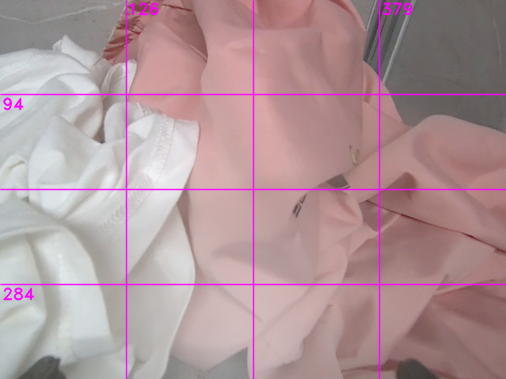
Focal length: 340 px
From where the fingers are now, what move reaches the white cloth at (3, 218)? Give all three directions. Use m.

0.082 meters left / 0.019 meters up / 0.044 meters forward.

